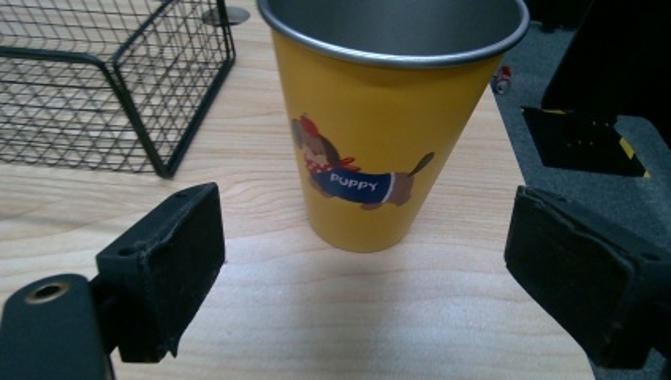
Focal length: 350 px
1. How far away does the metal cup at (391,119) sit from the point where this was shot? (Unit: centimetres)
10.1 cm
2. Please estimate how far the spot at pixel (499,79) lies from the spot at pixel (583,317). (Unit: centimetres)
152.5 cm
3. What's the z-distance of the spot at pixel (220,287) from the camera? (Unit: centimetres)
16.2 cm
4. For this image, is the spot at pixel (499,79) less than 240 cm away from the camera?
Yes
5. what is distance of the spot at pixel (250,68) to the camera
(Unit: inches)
11.2 in
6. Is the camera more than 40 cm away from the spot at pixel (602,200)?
Yes
